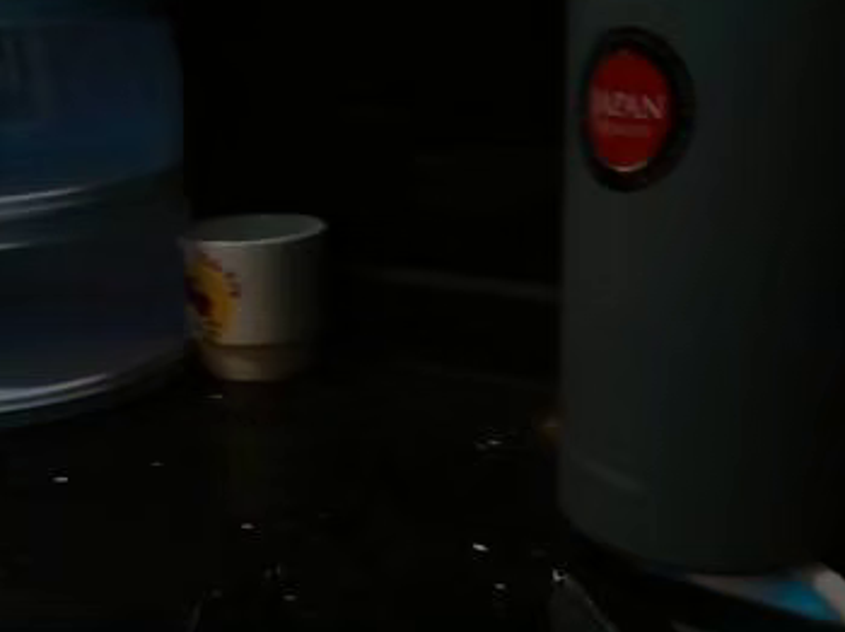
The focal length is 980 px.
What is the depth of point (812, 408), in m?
0.319
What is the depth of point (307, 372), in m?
0.551
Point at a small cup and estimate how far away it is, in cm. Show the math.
Location: (254, 266)
Edges: (189, 297), (319, 297)
Size in the image = 319 - 189 = 130 px
True size ≈ 7.1 cm
Depth = focal length · true size / size in the image = 980 · 7.1 / 130 = 53.5 cm
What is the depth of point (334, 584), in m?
0.354
